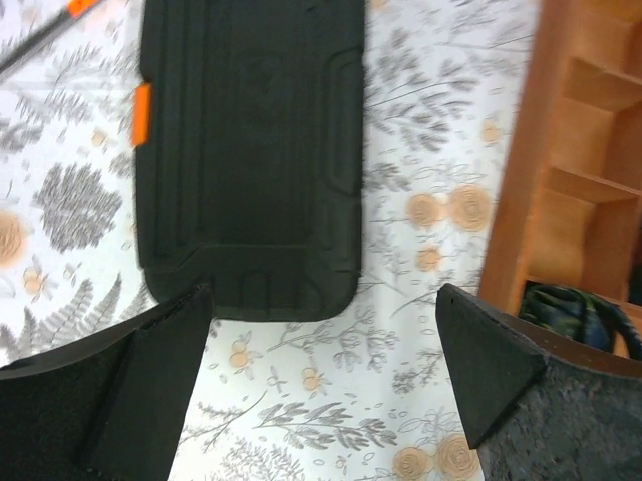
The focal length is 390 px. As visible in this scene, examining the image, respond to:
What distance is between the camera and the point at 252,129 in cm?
23.4

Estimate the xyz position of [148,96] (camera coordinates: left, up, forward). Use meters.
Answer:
(0.104, 0.088, 0.230)

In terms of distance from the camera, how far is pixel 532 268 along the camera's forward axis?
325mm

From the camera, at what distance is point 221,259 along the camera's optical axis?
22.8cm

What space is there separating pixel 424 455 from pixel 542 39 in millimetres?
355

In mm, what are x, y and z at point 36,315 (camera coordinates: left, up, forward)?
(205, -50, 276)

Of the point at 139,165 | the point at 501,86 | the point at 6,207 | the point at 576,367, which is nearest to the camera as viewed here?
the point at 576,367

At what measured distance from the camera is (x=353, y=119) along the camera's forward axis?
24.4 cm

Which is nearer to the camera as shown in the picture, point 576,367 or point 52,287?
point 576,367

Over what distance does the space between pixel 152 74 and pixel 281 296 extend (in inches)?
5.93

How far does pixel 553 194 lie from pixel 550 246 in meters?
0.044

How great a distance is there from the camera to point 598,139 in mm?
338

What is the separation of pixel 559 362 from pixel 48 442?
91 millimetres

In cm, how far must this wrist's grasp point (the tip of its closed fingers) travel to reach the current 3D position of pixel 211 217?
10.8

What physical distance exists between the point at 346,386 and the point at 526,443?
23.3cm

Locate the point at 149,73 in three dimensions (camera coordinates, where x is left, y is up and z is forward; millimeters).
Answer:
(103, 101, 229)

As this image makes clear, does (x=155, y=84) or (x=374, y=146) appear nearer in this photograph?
(x=155, y=84)

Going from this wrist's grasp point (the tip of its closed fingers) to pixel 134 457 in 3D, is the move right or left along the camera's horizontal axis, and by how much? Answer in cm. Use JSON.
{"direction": "left", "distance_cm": 4.4}

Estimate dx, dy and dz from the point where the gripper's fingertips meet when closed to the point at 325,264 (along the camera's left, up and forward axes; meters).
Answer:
(-0.001, 0.007, 0.088)

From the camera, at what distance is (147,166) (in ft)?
0.745

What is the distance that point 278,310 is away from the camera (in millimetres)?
234

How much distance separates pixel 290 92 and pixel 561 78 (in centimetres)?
20.2

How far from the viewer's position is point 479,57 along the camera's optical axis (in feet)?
1.078

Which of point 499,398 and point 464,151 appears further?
point 464,151

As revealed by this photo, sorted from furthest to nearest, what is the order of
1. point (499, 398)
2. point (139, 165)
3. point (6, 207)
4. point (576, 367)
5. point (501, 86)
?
point (501, 86)
point (6, 207)
point (139, 165)
point (499, 398)
point (576, 367)

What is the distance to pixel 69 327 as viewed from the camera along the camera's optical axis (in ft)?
0.914

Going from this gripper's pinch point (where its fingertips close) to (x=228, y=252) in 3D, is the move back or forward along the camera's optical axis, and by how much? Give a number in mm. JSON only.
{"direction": "forward", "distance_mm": 80}
